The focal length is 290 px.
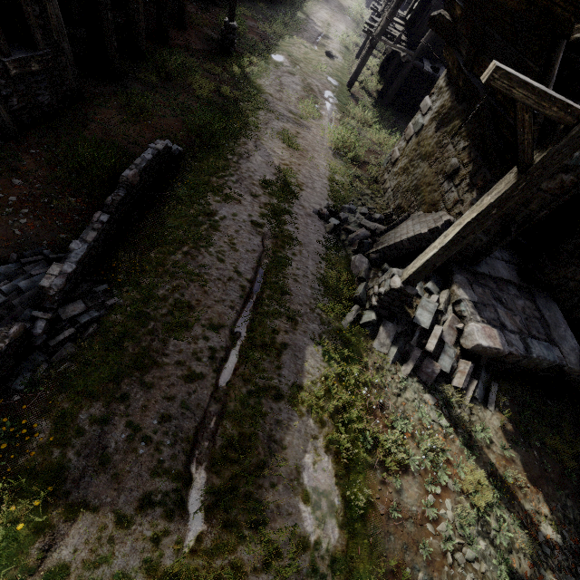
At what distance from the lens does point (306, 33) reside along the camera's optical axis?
68.0ft

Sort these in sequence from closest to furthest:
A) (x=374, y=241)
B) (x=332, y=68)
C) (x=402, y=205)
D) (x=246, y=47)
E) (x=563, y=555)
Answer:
(x=563, y=555) < (x=374, y=241) < (x=402, y=205) < (x=246, y=47) < (x=332, y=68)

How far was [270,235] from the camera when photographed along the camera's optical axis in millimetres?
7285

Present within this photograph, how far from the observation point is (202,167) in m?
8.10

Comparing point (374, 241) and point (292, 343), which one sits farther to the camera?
point (374, 241)

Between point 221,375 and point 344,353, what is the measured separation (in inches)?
98.1

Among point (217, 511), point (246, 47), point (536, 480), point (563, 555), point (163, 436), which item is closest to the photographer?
point (217, 511)

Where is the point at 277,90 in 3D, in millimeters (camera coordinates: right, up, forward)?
(-565, 9227, 13391)

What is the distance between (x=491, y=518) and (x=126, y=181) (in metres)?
8.97

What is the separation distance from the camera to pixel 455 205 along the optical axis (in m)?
7.25

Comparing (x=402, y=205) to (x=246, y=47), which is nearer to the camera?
(x=402, y=205)

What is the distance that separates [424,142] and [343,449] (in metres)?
9.18

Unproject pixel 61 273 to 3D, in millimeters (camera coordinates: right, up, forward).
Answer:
(-3357, 246, 4254)

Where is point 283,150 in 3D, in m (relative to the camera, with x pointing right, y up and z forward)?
(-0.24, 4.88, 10.17)

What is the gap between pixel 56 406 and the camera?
12.3 feet

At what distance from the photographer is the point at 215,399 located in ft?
14.7

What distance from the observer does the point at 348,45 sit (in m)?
22.5

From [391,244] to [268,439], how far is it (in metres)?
5.61

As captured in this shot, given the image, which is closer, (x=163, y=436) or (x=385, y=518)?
(x=163, y=436)

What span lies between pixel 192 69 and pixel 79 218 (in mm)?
8450

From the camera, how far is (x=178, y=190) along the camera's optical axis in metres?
7.21

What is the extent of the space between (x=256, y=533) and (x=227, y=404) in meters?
1.63

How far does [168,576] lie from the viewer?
3.17 meters
